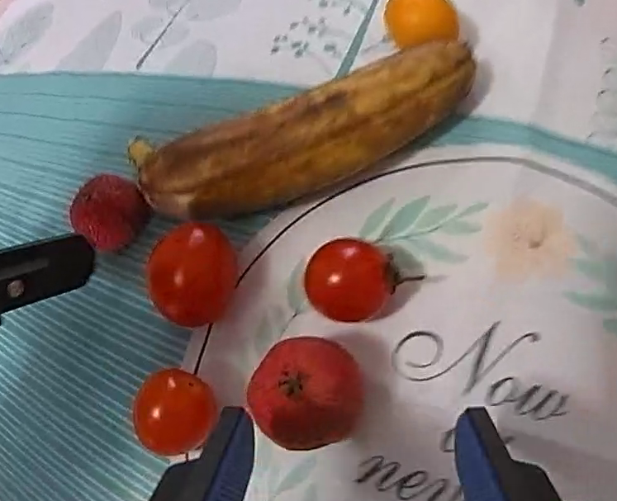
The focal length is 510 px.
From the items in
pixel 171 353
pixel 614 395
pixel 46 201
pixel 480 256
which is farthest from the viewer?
pixel 46 201

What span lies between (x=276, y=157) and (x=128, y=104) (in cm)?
13.2

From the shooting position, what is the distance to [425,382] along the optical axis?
15.3 cm

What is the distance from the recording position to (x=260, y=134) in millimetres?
172

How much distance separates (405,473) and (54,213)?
0.209 meters

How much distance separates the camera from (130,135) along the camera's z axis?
0.800 ft

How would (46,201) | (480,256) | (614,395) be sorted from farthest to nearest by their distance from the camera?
1. (46,201)
2. (480,256)
3. (614,395)

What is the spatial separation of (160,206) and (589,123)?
0.565 ft

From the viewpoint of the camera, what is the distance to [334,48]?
0.741 ft

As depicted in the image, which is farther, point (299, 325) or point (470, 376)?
point (299, 325)

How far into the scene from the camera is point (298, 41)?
9.27 inches

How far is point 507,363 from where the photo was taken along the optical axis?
5.79 inches

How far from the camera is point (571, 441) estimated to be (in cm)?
13.1

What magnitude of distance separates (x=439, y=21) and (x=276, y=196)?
0.098 metres

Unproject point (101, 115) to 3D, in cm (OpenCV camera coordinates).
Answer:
(-11.7, -7.7, 26.0)

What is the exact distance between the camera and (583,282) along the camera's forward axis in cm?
15.0

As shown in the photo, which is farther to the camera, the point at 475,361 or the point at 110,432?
the point at 110,432

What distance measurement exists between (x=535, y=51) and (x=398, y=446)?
17.2 centimetres

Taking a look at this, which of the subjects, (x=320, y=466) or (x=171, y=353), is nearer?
(x=320, y=466)

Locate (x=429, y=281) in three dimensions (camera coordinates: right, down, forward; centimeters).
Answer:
(4.1, 1.0, 16.6)

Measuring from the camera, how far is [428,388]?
5.97 inches

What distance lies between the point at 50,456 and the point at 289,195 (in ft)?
0.489

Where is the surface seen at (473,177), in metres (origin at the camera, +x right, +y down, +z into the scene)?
(0.060, -0.027, 0.177)
